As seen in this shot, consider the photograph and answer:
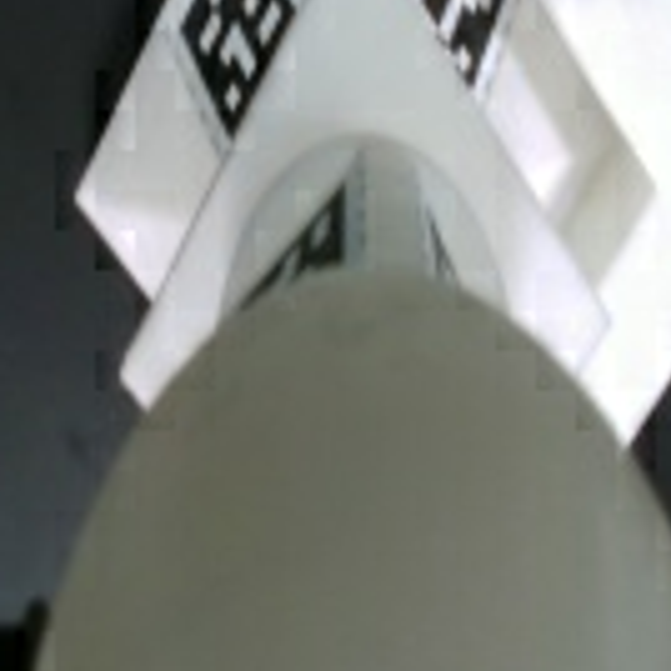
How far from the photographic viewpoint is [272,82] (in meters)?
0.118

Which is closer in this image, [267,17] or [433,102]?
[433,102]

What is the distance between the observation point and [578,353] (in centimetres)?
13.0

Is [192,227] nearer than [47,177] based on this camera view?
Yes

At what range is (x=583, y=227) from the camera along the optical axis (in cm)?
17.6

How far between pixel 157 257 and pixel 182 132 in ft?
0.059

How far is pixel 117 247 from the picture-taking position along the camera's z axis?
0.178 meters

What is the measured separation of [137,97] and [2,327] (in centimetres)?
5.4

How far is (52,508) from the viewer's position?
0.205 m

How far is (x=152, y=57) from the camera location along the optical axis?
0.553 feet

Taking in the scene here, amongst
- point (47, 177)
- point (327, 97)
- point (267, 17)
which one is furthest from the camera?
point (47, 177)

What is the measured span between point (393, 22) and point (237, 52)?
0.053 meters

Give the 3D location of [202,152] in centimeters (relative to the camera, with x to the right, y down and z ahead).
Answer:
(-2.8, -2.2, 16.4)

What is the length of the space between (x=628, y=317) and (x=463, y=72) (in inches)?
1.77

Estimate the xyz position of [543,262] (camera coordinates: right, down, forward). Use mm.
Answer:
(33, -7, 127)

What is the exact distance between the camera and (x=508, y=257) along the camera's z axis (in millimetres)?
126

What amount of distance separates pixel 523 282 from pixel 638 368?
0.056 meters

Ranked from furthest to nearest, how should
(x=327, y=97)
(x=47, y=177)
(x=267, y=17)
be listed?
(x=47, y=177) > (x=267, y=17) > (x=327, y=97)

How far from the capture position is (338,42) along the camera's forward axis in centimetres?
11.6

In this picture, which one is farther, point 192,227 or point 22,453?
point 22,453

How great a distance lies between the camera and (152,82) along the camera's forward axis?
0.553 feet

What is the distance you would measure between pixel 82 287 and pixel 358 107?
9.9 centimetres

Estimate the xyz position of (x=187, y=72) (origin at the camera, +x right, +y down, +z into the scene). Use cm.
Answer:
(-3.1, -3.1, 16.5)
